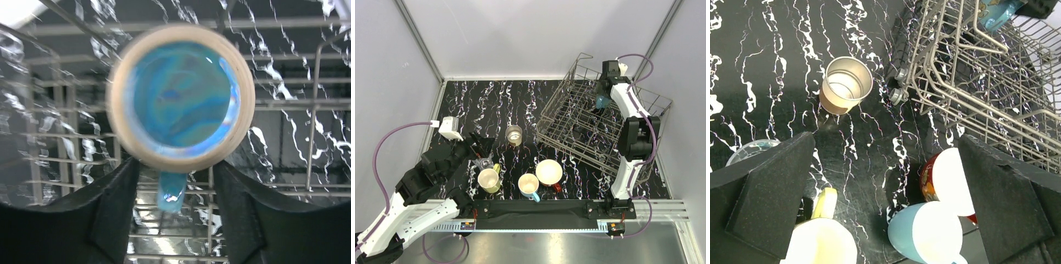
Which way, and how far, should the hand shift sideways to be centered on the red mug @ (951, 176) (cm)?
Right: 10.4 centimeters.
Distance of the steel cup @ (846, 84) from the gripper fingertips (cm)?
32.9 centimeters.
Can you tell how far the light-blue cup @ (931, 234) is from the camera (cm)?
36.8 centimeters.
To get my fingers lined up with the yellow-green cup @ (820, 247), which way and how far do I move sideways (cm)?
Left: 7.3 centimeters.
